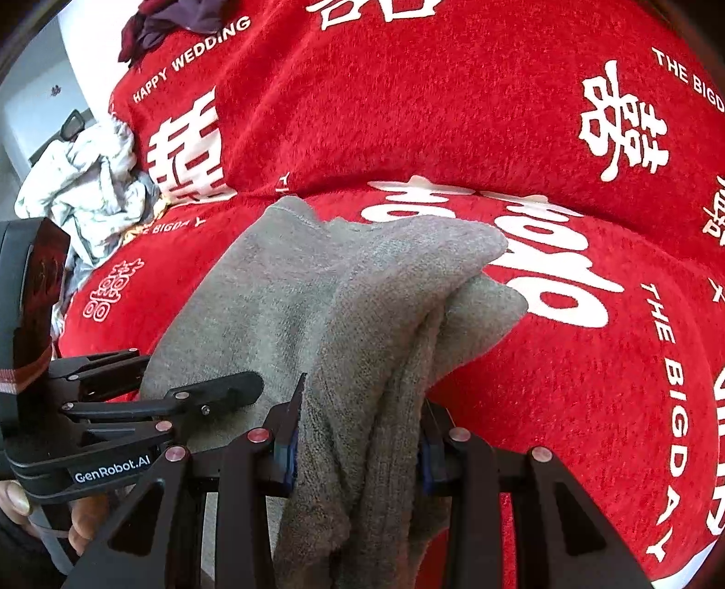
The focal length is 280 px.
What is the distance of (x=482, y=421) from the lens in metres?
0.186

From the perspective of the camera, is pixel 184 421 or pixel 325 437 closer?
pixel 325 437

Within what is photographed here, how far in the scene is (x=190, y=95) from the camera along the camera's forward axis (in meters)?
0.458

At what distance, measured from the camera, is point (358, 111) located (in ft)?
1.239

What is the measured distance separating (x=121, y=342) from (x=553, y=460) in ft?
1.816

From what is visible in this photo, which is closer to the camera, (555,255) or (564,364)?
(564,364)

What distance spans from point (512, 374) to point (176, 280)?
51.3cm

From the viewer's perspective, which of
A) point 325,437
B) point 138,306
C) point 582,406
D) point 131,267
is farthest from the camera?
point 131,267

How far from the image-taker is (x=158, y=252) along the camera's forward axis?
1.645ft

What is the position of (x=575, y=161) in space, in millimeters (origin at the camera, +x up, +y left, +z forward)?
(197, -309, 291)

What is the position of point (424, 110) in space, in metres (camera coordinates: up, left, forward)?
(0.267, -0.090, 0.341)

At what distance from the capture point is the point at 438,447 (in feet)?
0.237

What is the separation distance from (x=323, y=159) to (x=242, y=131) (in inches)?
8.56

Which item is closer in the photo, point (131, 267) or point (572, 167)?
point (572, 167)

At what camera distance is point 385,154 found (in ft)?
1.308

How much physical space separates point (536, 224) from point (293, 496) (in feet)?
1.384

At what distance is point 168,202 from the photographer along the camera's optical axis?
67.3 centimetres

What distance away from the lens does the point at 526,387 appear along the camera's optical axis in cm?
19.4

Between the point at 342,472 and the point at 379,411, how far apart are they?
0.024 m

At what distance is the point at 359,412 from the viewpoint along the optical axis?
0.277ft

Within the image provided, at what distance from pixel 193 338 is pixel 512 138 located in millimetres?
427

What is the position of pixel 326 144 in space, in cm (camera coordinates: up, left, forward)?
(24.9, 5.8, 42.3)

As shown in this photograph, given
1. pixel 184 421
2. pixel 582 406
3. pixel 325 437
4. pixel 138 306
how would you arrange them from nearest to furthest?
pixel 325 437 → pixel 184 421 → pixel 582 406 → pixel 138 306
